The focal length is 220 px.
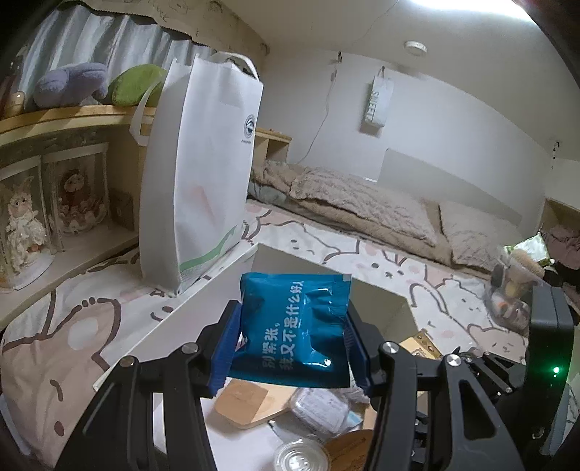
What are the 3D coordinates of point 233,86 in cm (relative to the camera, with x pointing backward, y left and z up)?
(-27.1, 8.4, 25.0)

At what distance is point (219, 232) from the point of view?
392 mm

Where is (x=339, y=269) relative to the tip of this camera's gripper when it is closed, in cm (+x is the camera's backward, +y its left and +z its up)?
(-44.6, -13.6, -2.0)

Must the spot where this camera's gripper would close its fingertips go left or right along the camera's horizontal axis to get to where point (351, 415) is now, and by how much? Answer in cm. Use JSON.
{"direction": "right", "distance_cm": 8.1}

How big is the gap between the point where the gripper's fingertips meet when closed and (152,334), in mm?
111

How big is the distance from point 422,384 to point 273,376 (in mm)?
65

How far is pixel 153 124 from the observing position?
239 mm

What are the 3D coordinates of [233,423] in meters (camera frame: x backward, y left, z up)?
(-0.166, 0.053, -0.174)

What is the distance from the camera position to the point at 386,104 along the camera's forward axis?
0.913 metres

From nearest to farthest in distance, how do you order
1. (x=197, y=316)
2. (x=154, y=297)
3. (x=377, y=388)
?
(x=377, y=388), (x=197, y=316), (x=154, y=297)

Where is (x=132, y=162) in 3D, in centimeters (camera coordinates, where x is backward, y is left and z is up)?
(-35.5, 32.3, 17.9)

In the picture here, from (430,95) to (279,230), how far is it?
1211 mm

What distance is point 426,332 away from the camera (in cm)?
40.1

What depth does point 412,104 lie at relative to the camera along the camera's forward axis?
36.58 inches

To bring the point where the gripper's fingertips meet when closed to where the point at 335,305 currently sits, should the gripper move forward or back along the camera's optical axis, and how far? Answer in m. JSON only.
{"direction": "back", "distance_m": 0.022}

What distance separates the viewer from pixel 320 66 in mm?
994

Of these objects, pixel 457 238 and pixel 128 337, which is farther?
pixel 457 238

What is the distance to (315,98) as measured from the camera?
43.08 inches

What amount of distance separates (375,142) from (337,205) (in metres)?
0.587

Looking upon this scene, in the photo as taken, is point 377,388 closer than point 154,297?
Yes

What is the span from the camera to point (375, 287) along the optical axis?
0.324 metres

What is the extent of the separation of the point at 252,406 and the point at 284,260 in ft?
0.726

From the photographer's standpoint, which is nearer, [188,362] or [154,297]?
[188,362]

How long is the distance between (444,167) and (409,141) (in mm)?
268

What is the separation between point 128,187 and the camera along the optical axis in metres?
0.382

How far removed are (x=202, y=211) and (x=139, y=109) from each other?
24.0 cm

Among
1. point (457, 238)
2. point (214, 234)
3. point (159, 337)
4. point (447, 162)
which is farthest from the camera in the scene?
point (447, 162)
